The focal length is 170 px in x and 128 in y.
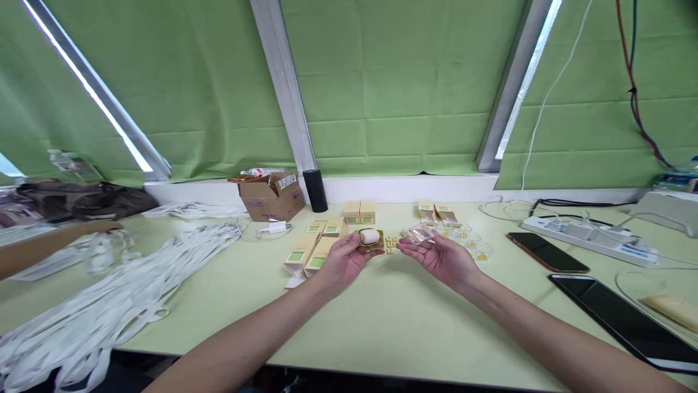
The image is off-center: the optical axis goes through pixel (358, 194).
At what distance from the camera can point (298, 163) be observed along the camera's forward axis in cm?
76.3

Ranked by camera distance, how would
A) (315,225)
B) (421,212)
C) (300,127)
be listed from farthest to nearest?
(300,127) > (421,212) > (315,225)

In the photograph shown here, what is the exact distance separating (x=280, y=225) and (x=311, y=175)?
0.254 metres

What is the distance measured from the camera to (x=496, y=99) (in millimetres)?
600

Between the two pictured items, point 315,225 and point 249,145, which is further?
point 249,145

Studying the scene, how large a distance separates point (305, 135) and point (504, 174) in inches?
31.34

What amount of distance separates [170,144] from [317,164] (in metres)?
0.725

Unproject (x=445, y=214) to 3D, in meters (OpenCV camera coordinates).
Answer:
(0.297, 0.089, 0.599)

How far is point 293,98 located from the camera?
2.050 ft

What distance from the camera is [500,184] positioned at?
68.3 cm

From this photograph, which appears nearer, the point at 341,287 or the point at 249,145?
the point at 341,287

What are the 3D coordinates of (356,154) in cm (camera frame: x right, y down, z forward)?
(-1.1, -23.4, 76.1)

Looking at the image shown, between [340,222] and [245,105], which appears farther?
[245,105]

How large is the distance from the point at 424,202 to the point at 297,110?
65.7 centimetres

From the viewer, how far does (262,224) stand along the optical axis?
0.648m

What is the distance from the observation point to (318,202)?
0.697 m

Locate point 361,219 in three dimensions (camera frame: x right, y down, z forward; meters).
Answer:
(0.010, 0.114, 0.596)

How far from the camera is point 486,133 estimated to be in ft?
2.177

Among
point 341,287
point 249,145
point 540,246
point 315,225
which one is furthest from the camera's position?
point 540,246

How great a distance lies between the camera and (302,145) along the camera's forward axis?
2.367 feet

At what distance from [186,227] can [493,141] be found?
124.5 cm

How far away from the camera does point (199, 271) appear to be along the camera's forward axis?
427mm

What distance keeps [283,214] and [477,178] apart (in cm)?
78.7
